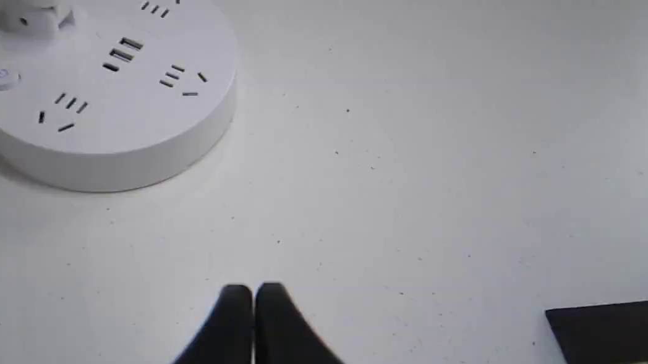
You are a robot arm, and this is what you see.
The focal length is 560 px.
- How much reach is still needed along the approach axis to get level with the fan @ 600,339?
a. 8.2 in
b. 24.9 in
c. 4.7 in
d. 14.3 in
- c. 4.7 in
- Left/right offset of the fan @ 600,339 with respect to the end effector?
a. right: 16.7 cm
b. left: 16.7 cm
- a. right: 16.7 cm
